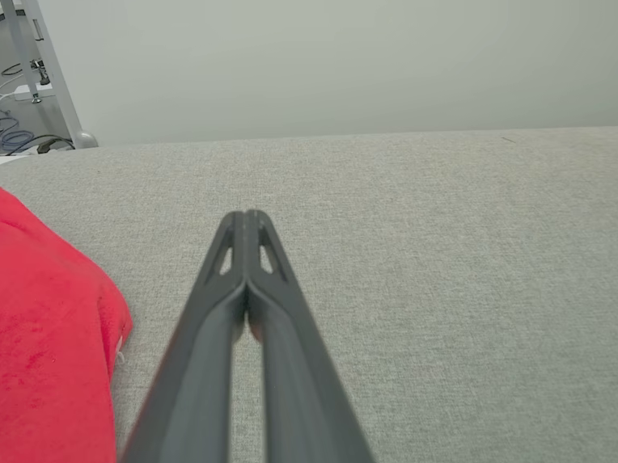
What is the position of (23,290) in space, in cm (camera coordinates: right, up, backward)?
(-16.7, -3.6, -20.8)

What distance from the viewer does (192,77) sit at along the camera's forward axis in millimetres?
618

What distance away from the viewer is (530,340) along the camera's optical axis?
0.866 ft

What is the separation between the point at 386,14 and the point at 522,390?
0.52 meters

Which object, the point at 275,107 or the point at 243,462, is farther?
the point at 275,107

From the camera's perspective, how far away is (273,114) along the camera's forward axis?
67.6 cm

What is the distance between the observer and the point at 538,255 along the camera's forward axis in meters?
0.32

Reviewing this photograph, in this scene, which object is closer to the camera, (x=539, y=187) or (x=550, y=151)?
(x=539, y=187)

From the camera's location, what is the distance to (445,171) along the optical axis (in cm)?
39.6

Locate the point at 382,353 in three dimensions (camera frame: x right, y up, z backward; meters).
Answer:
(0.041, -0.071, -0.251)

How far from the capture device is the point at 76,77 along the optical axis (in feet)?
1.99

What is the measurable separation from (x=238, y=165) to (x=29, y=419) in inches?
11.03

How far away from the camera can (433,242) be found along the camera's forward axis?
0.32 metres

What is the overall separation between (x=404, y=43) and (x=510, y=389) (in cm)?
51.7

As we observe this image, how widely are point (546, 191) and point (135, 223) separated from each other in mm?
354

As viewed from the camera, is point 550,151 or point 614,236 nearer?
point 614,236

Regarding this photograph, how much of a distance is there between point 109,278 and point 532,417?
0.26m

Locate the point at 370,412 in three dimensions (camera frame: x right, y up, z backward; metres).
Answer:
(0.031, -0.096, -0.227)

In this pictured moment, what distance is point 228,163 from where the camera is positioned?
40.2 cm

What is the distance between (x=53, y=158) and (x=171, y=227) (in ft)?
0.76

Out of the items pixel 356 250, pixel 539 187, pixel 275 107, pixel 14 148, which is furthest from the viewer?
pixel 14 148

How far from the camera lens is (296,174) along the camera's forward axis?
1.266 feet

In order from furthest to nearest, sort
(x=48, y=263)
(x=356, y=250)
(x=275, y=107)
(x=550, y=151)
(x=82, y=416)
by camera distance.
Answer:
1. (x=275, y=107)
2. (x=550, y=151)
3. (x=356, y=250)
4. (x=48, y=263)
5. (x=82, y=416)
